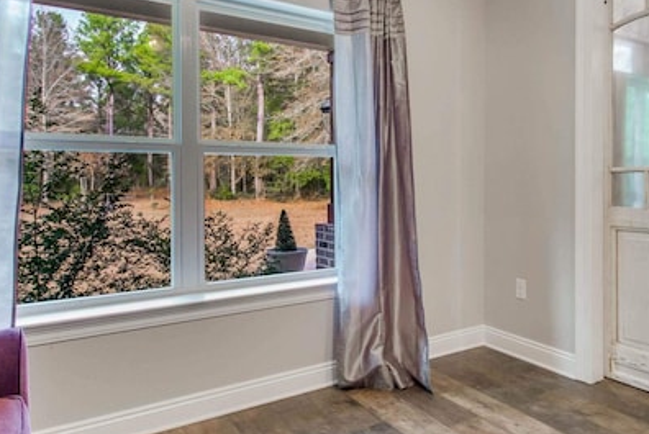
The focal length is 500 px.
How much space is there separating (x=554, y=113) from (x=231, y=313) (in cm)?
205

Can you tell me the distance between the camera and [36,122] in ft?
7.45

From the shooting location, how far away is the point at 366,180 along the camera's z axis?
2643mm

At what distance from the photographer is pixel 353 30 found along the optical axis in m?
2.61

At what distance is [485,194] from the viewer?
127 inches

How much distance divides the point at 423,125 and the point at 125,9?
1.64m

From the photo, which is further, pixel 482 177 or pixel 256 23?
pixel 482 177

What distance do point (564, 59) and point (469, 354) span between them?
73.5 inches

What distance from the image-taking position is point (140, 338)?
2.35 metres

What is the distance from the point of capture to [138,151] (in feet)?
7.93

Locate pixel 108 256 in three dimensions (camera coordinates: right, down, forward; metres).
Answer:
(-0.94, 0.17, 2.43)

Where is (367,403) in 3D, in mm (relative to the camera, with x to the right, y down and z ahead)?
(228, 926, 2530)

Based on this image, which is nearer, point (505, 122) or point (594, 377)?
point (594, 377)

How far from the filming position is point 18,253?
2.18 metres

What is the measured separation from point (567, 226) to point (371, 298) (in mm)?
1171

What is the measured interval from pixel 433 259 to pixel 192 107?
5.35 feet

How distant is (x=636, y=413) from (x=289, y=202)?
6.65ft

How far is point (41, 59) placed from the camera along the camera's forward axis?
2296 mm

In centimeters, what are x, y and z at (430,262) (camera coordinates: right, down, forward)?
(67, 28, 308)

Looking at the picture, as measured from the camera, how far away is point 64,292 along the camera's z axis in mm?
2355
